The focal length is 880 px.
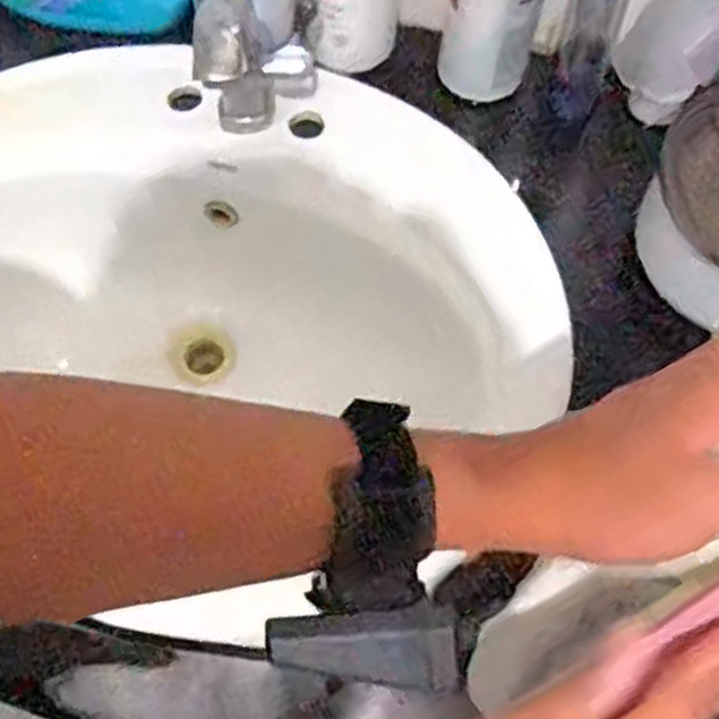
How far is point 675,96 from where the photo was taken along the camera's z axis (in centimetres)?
65.5

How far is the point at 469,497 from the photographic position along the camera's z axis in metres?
0.336

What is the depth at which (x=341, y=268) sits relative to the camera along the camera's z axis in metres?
0.685

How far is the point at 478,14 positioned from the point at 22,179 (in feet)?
1.205

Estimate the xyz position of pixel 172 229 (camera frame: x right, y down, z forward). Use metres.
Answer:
(-0.150, -0.104, 0.693)

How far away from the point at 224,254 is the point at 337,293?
0.097 metres

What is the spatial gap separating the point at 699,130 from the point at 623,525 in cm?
37.0

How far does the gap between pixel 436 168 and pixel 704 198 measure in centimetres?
18.1

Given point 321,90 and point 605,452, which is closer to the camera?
point 605,452

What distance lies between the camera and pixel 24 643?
50.6 cm

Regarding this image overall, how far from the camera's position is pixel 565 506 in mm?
330

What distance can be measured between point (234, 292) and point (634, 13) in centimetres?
35.8

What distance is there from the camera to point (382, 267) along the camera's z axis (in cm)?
67.7

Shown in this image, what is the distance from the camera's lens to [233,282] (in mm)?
704

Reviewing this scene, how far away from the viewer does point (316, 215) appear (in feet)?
2.231

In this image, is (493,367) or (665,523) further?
(493,367)

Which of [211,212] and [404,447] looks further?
[211,212]

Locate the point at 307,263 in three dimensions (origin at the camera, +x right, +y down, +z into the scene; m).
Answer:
(-0.042, -0.076, 0.690)

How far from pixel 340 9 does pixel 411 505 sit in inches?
17.35

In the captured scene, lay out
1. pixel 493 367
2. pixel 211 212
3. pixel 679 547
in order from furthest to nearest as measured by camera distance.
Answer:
1. pixel 211 212
2. pixel 493 367
3. pixel 679 547

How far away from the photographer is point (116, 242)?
0.692m

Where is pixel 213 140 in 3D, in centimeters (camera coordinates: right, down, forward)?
(-11.4, -17.0, 67.4)

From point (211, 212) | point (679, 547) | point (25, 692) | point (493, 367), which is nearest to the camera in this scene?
point (679, 547)
